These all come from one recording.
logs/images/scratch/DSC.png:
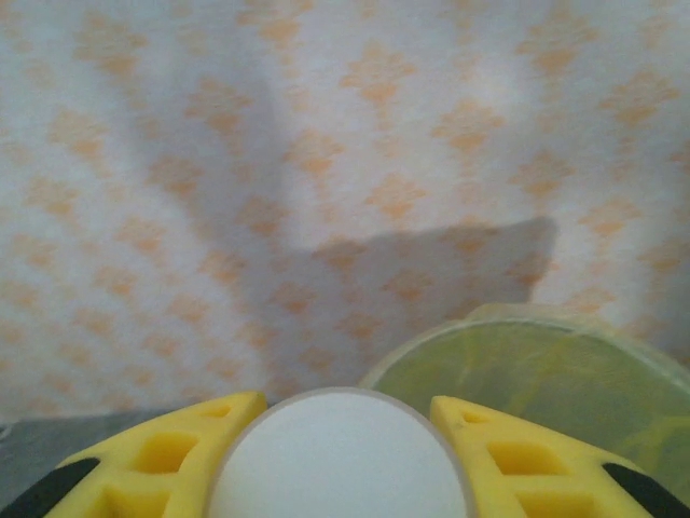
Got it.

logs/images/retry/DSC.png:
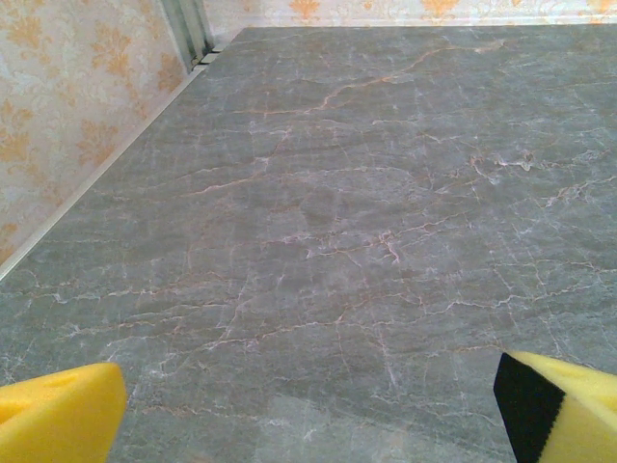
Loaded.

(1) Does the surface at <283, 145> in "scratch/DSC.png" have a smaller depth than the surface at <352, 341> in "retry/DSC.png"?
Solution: no
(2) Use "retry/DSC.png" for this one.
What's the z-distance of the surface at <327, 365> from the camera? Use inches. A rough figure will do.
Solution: approx. 7 in
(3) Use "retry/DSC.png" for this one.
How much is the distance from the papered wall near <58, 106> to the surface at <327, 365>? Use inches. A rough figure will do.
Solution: approx. 13 in
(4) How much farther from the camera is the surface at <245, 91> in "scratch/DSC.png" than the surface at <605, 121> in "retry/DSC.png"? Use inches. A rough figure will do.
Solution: 4 in
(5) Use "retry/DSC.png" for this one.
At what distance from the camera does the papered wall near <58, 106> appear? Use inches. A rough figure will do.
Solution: approx. 13 in
